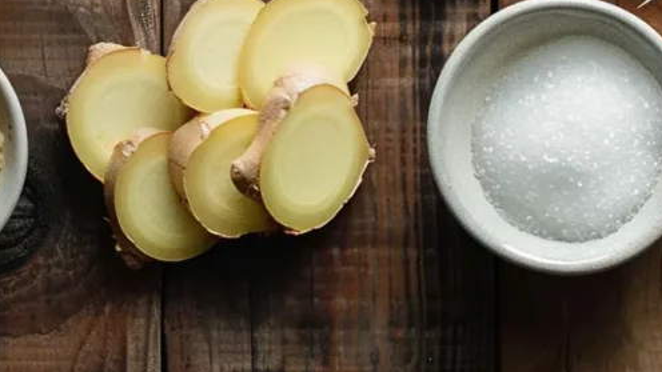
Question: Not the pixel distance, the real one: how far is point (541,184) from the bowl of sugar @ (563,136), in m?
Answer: around 0.017 meters

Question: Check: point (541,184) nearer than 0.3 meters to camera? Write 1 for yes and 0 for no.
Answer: 0

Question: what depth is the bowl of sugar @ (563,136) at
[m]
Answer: around 0.611 meters

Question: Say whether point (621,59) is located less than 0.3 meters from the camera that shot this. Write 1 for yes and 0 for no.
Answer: 0

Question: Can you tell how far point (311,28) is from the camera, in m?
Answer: around 0.624 meters

